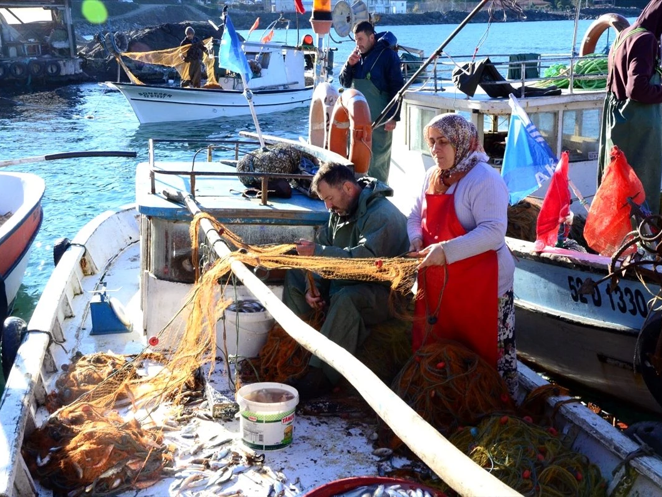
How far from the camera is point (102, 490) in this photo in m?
3.81

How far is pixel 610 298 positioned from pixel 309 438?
3222 millimetres

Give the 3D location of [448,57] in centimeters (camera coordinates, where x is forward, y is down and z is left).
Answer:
(881, -225, -138)

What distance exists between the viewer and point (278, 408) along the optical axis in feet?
13.5

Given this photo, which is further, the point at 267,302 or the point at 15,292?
the point at 15,292

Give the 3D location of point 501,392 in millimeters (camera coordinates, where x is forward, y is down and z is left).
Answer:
(4315, 828, -984)

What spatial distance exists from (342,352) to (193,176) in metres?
2.85

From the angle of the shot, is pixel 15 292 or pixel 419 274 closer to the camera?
pixel 419 274

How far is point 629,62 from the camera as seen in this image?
19.7ft

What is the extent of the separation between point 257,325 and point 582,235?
387 centimetres

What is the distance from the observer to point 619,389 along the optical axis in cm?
662

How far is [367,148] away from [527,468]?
3.66 metres

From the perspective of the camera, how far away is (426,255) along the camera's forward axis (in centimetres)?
408

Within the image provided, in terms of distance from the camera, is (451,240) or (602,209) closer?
(451,240)

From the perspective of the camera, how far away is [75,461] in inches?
154

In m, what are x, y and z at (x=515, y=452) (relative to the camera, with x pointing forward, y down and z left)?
(3.70, 1.01, -0.91)

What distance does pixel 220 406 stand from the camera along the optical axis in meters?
4.58

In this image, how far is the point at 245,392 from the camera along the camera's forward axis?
14.0ft

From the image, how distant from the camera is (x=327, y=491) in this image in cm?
282

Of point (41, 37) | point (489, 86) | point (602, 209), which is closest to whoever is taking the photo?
point (602, 209)

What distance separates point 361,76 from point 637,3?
143ft

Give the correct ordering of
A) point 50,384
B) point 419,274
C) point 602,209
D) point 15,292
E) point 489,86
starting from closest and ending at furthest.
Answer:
point 419,274 → point 50,384 → point 602,209 → point 489,86 → point 15,292

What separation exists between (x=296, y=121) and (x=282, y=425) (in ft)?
85.8
